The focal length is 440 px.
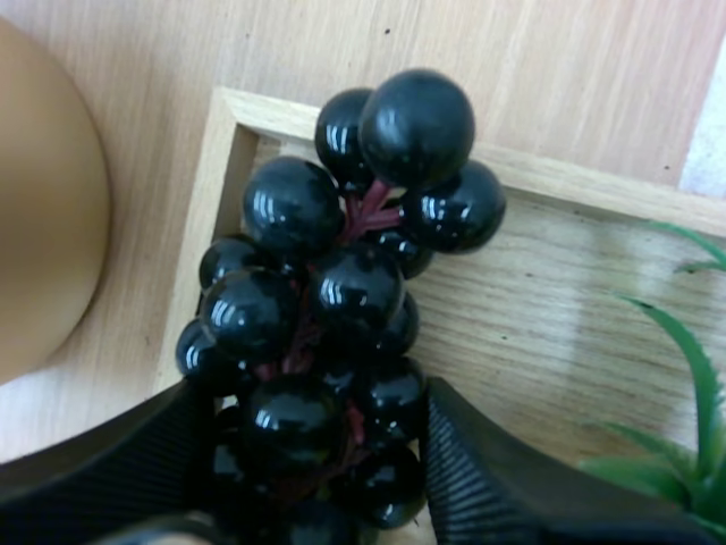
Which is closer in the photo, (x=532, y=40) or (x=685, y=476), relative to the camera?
(x=685, y=476)

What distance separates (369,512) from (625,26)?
0.456 ft

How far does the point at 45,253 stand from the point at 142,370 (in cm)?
5.2

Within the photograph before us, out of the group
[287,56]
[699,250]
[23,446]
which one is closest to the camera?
[699,250]

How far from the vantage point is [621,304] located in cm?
11.5

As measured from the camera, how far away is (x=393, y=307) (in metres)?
0.083

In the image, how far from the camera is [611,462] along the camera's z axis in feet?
0.298

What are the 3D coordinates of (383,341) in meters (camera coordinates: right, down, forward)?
(0.003, 0.013, 0.090)

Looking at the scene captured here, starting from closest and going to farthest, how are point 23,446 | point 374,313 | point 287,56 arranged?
point 374,313 < point 287,56 < point 23,446

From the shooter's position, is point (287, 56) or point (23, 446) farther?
point (23, 446)

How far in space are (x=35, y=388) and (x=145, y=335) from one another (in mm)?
52

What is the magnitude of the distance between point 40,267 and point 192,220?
43 mm

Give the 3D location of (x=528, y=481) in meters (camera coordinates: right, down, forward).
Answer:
(0.023, 0.029, 0.062)

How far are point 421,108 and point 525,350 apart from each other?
0.076 m

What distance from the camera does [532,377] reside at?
0.120m

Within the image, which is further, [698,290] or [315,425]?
[698,290]

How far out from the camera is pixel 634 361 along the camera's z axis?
0.379 feet

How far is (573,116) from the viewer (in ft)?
0.396

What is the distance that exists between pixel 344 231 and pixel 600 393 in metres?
0.083

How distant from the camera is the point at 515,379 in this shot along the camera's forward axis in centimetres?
12.1

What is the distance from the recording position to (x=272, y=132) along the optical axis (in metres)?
0.114

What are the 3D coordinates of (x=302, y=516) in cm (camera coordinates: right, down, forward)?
(-1.3, 4.9, 8.9)

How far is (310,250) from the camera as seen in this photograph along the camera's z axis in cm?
8.5
